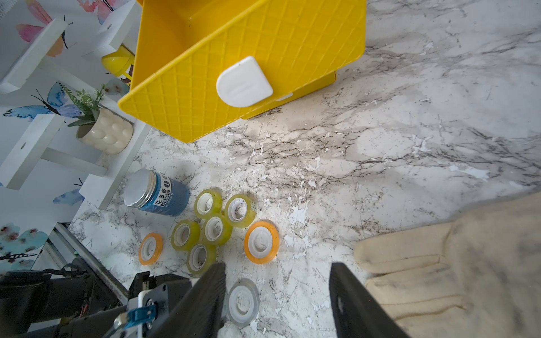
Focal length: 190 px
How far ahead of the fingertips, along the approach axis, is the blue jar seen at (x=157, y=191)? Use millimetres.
About 201 mm
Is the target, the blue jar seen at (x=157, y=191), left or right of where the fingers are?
Left
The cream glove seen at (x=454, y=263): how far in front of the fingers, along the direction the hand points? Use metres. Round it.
About 0.06 m
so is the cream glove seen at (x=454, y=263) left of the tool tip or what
Nope
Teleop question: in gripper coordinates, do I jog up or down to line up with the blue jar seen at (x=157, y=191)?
Down
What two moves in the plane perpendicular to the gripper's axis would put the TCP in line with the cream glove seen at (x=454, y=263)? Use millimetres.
Right by 176 mm and down by 72 mm
